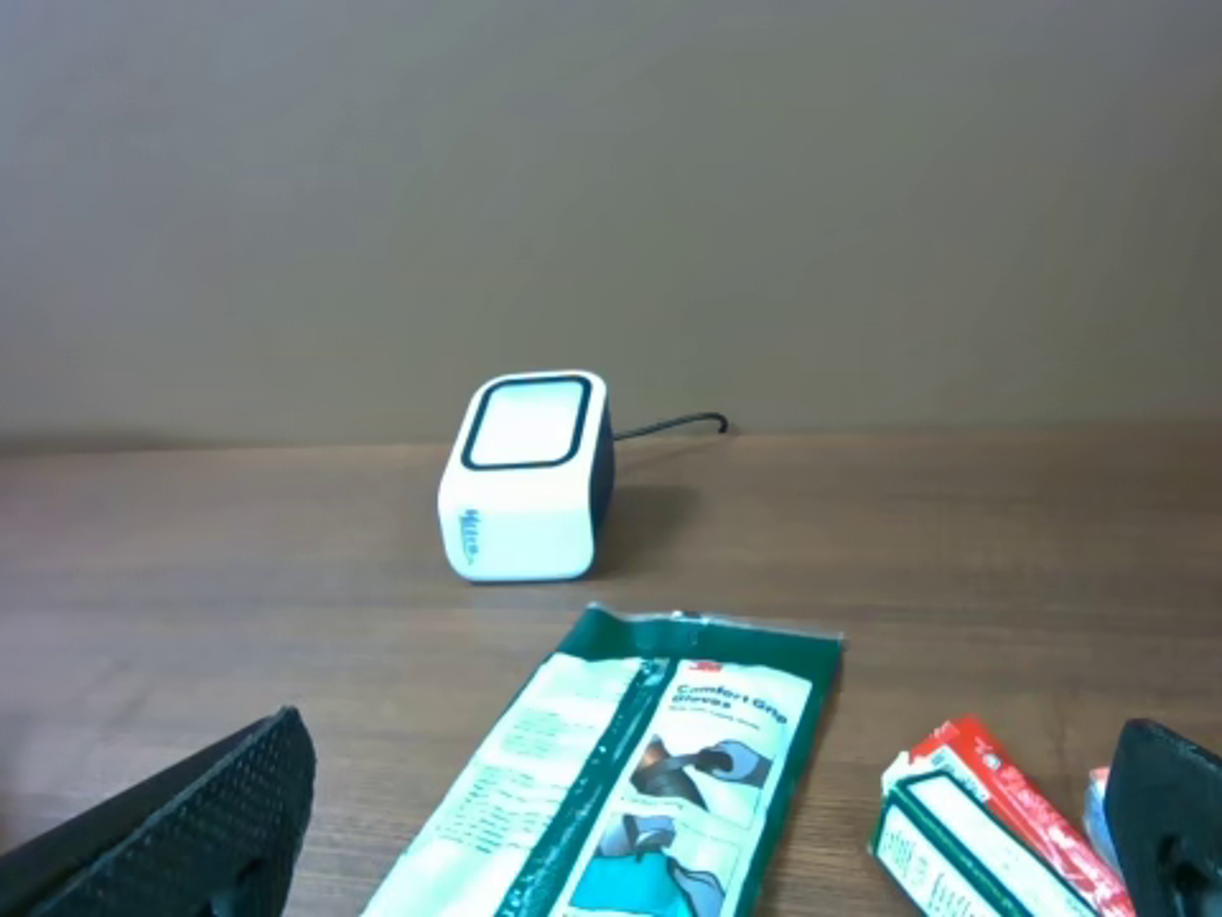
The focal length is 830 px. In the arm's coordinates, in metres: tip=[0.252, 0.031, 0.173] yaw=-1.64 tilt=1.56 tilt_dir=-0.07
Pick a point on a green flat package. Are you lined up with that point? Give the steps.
Green flat package: pixel (642, 790)
Spot straight below the gripper: below the picture
Error right in the picture ≈ -0.042 m
Error up in the picture ≈ 0.153 m
Picture right, in the arm's axes = (cos(yaw), sin(yaw)) = (cos(-1.64), sin(-1.64)) = (-0.069, -0.998)
Picture up, in the arm's axes = (-sin(yaw), cos(yaw)) = (0.998, -0.069)
Move = error right × picture right + error up × picture up = -0.042 × (-0.069, -0.998) + 0.153 × (0.998, -0.069) = (0.156, 0.031) m
New position = tip + move = (0.252, 0.031) + (0.156, 0.031) = (0.408, 0.062) m
Length of the move = √(0.156² + 0.031²) = 0.159 m
Lined up (within 0.02 m)? 0.159 ≥ 0.02, so no
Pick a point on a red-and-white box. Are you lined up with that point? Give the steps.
Red-and-white box: pixel (999, 816)
Spot straight below the gripper: below the picture
Error right in the picture ≈ 0.082 m
Error up in the picture ≈ 0.128 m
Picture right, in the arm's axes = (cos(yaw), sin(yaw)) = (cos(-1.64), sin(-1.64)) = (-0.069, -0.998)
Picture up, in the arm's axes = (-sin(yaw), cos(yaw)) = (0.998, -0.069)
Move = error right × picture right + error up × picture up = 0.082 × (-0.069, -0.998) + 0.128 × (0.998, -0.069) = (0.122, -0.091) m
New position = tip + move = (0.252, 0.031) + (0.122, -0.091) = (0.374, -0.060) m
Length of the move = √(0.122² + (-0.091)²) = 0.152 m
Lined up (within 0.02 m)? 0.152 ≥ 0.02, so no
